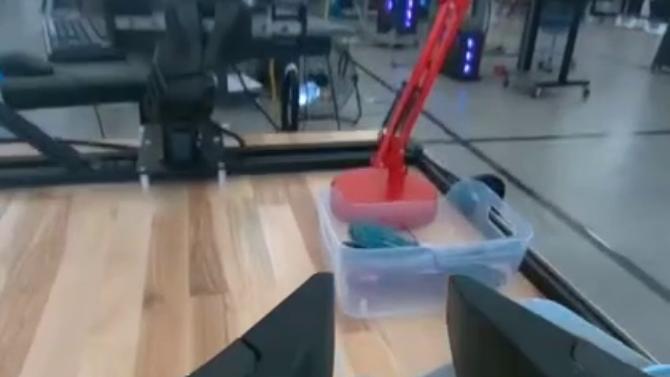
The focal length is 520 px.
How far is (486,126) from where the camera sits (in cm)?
388.3

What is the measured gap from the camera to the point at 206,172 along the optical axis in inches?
29.08

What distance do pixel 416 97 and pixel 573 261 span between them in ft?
6.296

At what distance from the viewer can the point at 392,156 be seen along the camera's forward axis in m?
0.671

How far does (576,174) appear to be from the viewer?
3.151 meters

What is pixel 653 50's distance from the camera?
5.788 meters

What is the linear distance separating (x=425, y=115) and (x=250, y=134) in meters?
3.330

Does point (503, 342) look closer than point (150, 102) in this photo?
Yes

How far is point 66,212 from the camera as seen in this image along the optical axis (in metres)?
0.636

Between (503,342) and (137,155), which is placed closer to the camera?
(503,342)

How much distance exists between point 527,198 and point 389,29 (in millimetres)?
3257

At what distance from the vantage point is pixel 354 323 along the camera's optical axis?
1.547 feet

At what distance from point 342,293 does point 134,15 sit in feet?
1.058

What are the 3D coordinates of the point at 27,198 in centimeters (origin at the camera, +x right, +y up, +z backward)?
(-39.4, -1.3, -66.5)

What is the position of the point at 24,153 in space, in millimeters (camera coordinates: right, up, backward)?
(-447, 50, -749)

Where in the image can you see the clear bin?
(425,255)

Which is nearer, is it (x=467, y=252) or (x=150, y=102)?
(x=467, y=252)

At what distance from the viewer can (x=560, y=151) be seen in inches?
136.95
